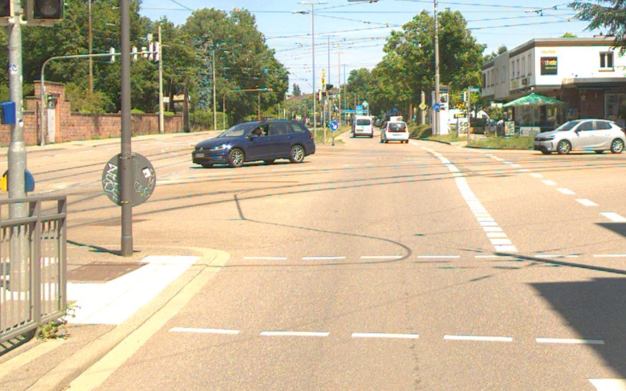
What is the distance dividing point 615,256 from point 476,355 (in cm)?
504

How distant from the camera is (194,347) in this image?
7.36 meters

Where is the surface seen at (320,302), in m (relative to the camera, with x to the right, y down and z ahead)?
(0.07, 0.88, 9.10)

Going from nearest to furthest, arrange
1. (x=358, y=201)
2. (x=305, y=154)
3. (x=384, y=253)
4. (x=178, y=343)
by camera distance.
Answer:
(x=178, y=343) < (x=384, y=253) < (x=358, y=201) < (x=305, y=154)

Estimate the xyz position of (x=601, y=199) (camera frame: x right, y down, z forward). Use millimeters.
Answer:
(5350, 88, 18962)

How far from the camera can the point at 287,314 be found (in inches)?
338

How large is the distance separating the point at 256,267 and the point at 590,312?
4.11m

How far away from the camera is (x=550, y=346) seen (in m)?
7.20

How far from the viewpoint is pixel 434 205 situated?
727 inches

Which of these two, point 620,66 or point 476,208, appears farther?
point 620,66

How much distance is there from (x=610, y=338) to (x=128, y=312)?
12.4 ft

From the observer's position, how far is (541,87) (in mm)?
75350

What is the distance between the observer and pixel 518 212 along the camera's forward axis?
16.9 metres

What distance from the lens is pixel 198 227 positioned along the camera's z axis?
50.0 feet

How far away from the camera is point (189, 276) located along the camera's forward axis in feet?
34.5

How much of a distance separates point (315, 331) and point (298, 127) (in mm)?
28987

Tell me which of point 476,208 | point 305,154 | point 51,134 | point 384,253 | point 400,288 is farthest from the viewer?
point 51,134

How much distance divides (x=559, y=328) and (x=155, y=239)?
721 centimetres

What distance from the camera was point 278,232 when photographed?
1439 centimetres

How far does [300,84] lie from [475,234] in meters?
52.6

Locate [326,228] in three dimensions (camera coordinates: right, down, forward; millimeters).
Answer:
(197, 448, 14839)

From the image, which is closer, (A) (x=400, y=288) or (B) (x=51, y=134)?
(A) (x=400, y=288)

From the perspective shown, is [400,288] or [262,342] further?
[400,288]
